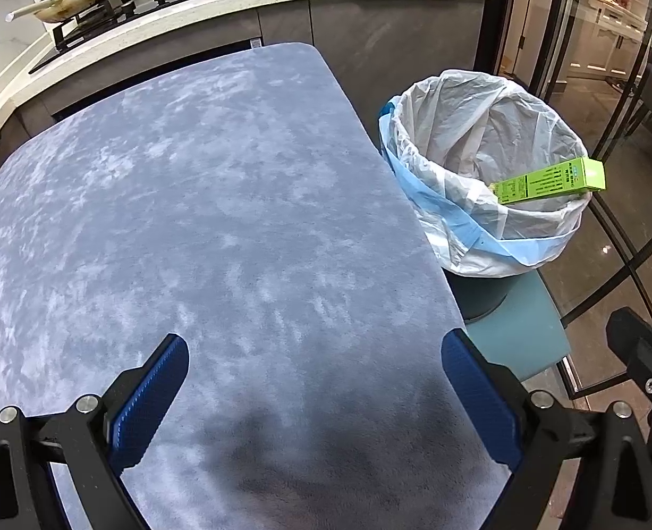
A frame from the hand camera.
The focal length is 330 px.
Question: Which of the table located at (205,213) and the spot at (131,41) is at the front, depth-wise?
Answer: table located at (205,213)

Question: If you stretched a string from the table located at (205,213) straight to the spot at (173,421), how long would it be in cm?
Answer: 17.2

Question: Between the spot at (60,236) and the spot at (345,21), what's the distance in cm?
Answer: 73.7

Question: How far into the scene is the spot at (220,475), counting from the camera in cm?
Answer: 16.5

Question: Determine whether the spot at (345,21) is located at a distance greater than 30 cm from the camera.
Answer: yes

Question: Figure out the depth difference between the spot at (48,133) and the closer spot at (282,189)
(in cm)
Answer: 13.6

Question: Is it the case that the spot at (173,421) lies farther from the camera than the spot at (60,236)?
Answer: no

